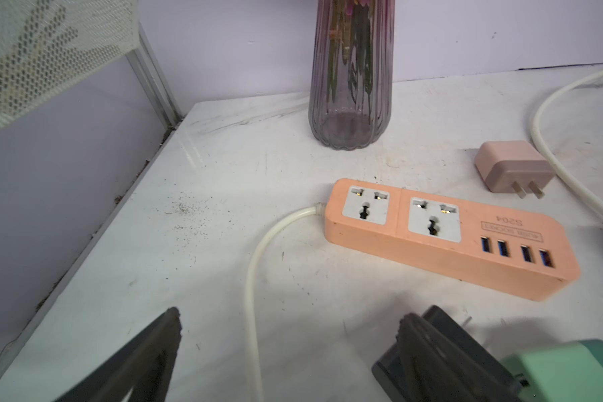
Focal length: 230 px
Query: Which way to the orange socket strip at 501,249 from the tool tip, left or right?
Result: right
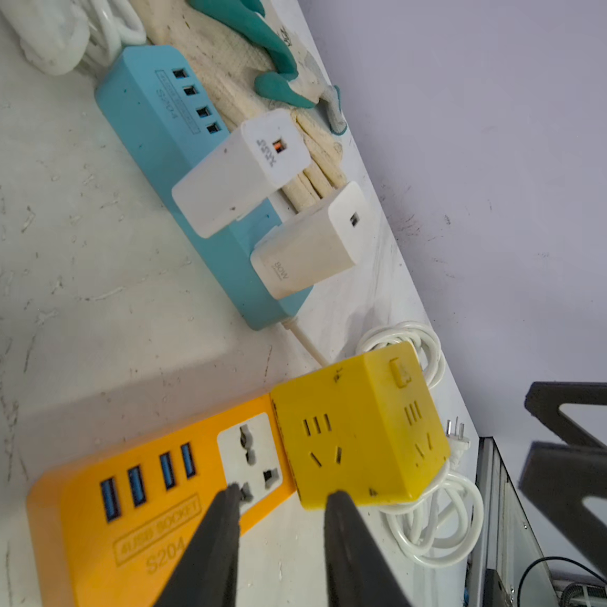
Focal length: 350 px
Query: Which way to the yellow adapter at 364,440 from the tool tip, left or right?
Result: right
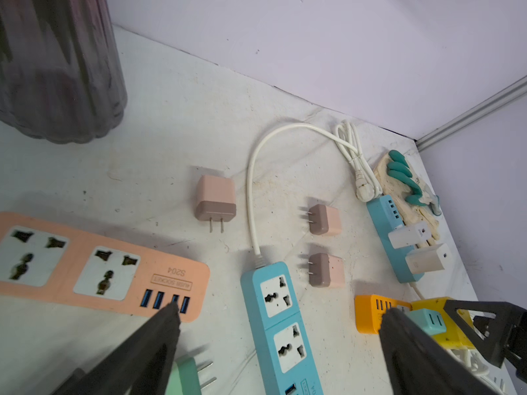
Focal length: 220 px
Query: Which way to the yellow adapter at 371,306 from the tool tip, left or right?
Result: right
